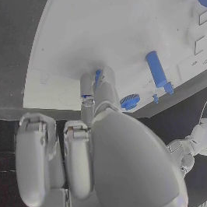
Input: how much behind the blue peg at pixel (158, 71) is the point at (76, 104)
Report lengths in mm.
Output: 123 mm
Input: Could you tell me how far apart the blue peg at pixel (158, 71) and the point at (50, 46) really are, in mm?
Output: 124 mm
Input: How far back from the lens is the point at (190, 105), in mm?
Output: 638 mm
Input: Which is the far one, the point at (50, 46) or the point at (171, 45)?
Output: the point at (171, 45)
